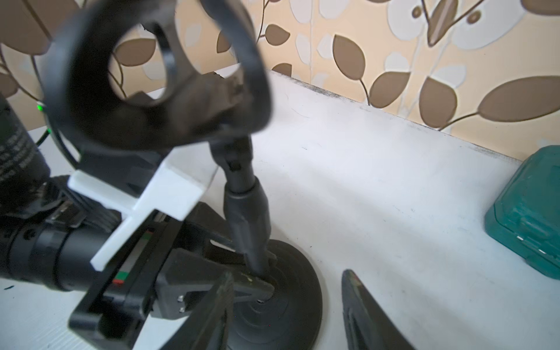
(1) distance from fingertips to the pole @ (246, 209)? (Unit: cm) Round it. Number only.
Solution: 4
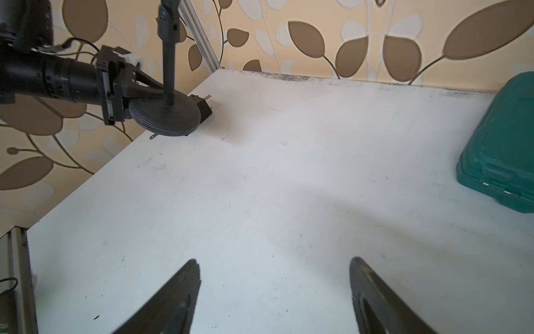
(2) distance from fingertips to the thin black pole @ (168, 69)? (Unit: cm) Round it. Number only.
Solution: 32
